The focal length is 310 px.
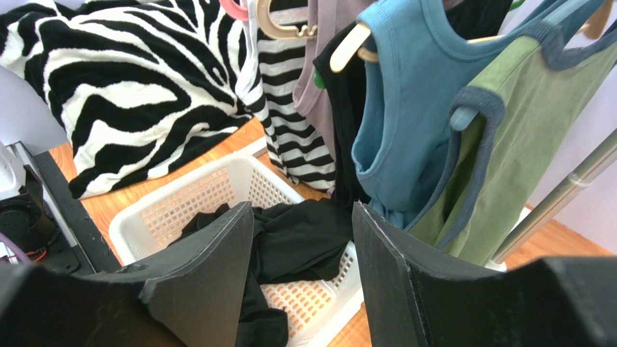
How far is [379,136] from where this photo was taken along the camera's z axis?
1.307 ft

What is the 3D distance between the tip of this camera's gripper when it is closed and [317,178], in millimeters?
494

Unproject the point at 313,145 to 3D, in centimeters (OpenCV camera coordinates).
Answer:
(1.7, -5.2, 60.2)

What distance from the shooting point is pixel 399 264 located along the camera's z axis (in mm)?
76

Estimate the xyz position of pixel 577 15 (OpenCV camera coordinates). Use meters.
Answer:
(0.209, -0.121, 0.237)

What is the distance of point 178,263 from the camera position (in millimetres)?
76

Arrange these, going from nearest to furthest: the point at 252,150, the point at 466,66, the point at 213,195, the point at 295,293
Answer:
the point at 466,66
the point at 295,293
the point at 213,195
the point at 252,150

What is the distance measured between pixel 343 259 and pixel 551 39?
1.216 ft

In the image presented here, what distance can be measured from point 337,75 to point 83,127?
1.792 ft

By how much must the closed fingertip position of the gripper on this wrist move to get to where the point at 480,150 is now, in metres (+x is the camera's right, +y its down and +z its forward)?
(0.163, -0.038, 0.135)

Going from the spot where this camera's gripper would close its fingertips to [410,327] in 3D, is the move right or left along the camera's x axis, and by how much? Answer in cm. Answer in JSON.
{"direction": "right", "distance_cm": 2.5}

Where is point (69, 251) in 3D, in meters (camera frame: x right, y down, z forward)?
(-0.409, 0.137, 0.534)

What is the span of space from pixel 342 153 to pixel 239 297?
35.8 cm

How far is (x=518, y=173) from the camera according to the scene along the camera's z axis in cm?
37.8

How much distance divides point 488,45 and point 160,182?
24.67 inches

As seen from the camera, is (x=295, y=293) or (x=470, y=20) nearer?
(x=470, y=20)

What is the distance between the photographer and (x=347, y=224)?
48.3 cm

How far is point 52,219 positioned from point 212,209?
29.2 cm

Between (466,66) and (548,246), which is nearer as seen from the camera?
(466,66)

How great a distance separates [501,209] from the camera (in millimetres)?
399

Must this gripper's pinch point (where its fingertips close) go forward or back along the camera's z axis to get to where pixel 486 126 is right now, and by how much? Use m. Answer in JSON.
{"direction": "forward", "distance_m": 0.110}

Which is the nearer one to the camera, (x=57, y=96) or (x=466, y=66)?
(x=466, y=66)

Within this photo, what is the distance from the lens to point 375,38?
28.4 cm

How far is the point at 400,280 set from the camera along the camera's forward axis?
76 millimetres

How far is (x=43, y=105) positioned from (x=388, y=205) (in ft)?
2.56

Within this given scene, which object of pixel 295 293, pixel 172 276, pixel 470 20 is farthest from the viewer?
pixel 295 293

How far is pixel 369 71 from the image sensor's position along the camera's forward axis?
33.7cm
